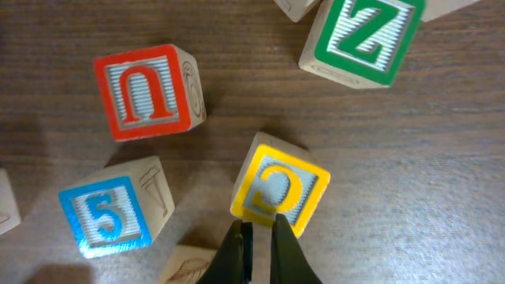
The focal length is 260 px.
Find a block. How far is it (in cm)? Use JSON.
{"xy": [147, 77], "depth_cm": 8.9}
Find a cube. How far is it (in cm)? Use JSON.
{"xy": [281, 184], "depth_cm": 9.6}
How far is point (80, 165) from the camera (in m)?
0.128
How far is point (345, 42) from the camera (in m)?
0.086
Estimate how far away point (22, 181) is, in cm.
12.9
